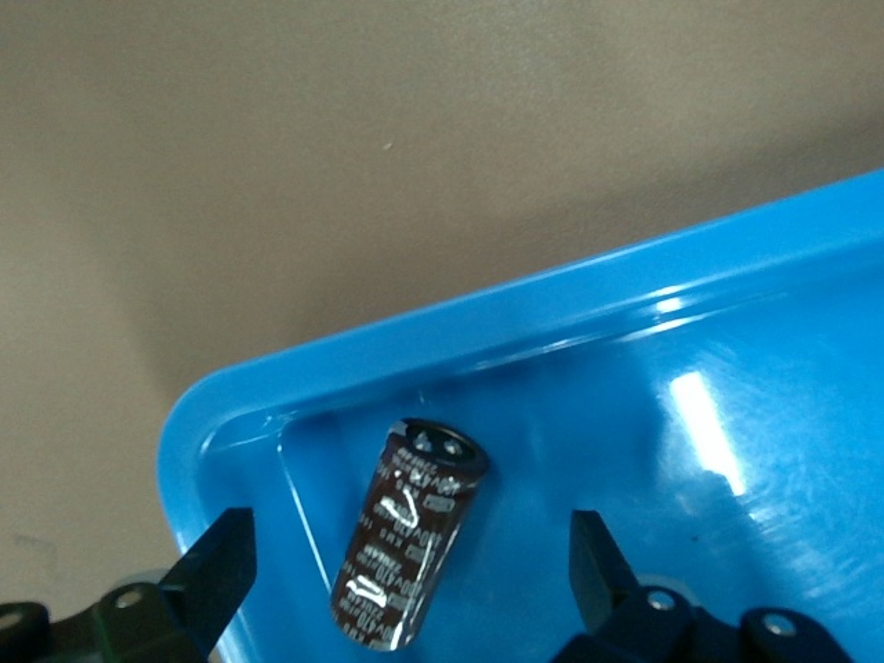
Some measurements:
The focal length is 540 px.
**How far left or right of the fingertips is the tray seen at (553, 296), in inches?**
1.4 inches to the right

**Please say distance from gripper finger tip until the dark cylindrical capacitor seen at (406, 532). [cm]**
Around 2.4 centimeters

